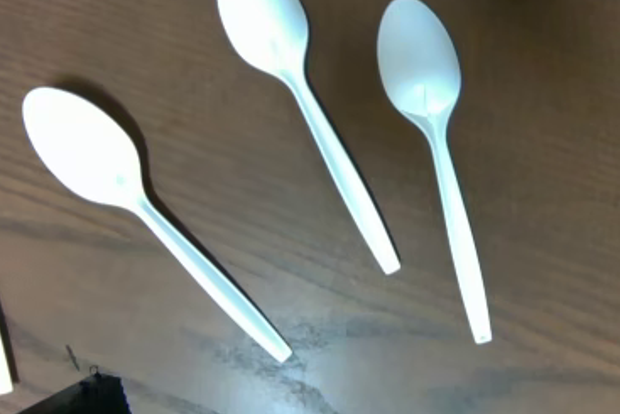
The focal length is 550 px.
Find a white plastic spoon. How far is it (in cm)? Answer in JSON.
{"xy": [87, 149], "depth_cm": 25.6}
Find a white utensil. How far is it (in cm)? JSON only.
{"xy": [262, 14], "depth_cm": 25.7}
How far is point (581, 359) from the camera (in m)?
0.267
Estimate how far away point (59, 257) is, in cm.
26.5
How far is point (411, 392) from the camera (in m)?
0.268
